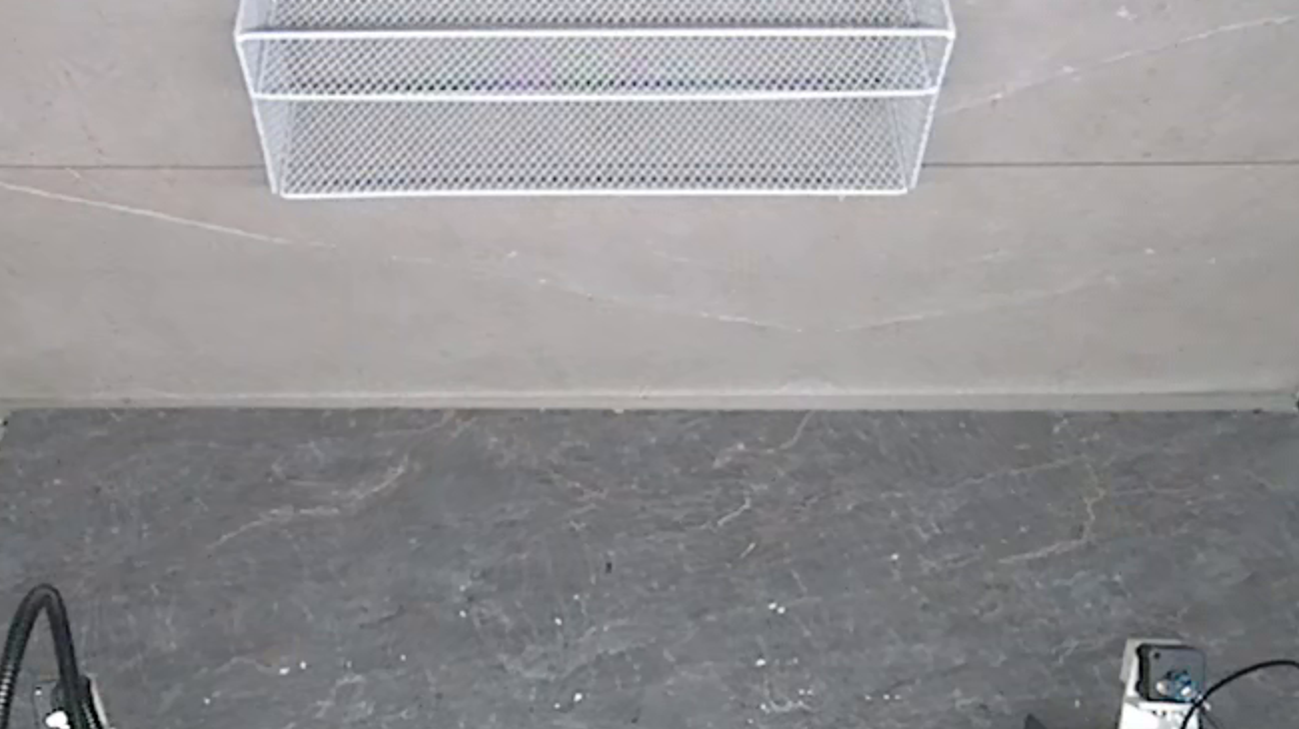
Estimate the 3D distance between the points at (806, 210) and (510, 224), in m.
0.23
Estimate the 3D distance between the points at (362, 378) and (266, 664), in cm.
29.6
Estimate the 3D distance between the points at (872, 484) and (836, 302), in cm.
15.2
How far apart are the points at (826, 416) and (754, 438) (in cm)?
6.9
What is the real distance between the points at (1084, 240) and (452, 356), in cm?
51.6
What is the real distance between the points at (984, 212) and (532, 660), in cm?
48.9
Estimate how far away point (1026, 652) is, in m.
1.07
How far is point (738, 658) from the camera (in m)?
1.07
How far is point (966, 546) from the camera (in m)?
1.14
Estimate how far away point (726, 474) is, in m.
1.19
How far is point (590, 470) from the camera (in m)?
1.19
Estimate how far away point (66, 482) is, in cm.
118.1
